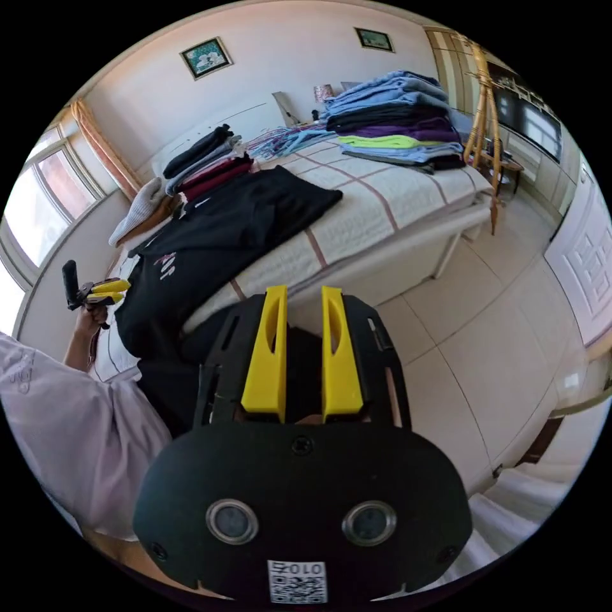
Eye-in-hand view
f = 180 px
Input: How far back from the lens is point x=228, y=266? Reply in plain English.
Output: Looks like 14.2 inches.
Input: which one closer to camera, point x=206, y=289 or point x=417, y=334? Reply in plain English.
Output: Going with point x=206, y=289.
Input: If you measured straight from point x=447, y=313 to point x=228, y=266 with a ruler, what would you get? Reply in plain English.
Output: About 39.0 inches.
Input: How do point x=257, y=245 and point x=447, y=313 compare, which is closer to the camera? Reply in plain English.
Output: The closer one is point x=257, y=245.
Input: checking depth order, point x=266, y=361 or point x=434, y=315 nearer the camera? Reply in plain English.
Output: I'd say point x=266, y=361.
